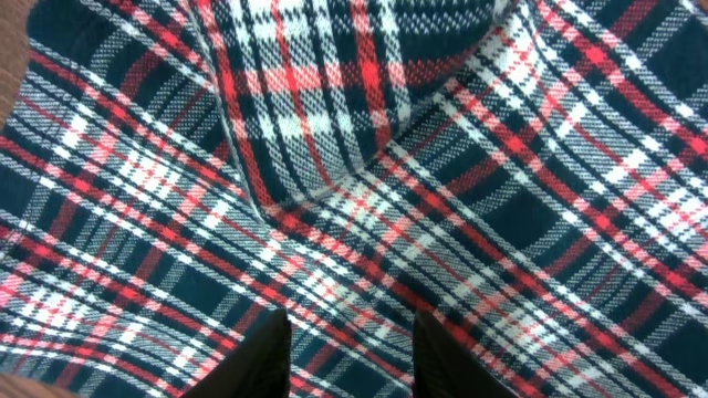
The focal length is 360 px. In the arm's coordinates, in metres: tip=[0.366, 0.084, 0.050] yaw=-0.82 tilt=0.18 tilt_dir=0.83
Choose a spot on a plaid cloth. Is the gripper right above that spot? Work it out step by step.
Plaid cloth: pixel (352, 161)
Spot straight below the gripper: (354, 246)
Offset right in the picture ≈ -0.001 m
Offset up in the picture ≈ 0.040 m
Picture right, in the arm's axes = (cos(yaw), sin(yaw)) = (cos(-0.82), sin(-0.82)) = (0.682, -0.731)
Picture up, in the arm's axes = (-sin(yaw), cos(yaw)) = (0.731, 0.682)
Move = offset right × picture right + offset up × picture up = -0.001 × (0.682, -0.731) + 0.040 × (0.731, 0.682) = (0.029, 0.028) m
New position = tip + move = (0.366, 0.084) + (0.029, 0.028) = (0.395, 0.112) m
Distance to move = √(0.029² + 0.028²) = 0.040 m
Lined up (within 0.02 m)? 0.040 ≥ 0.02, so no
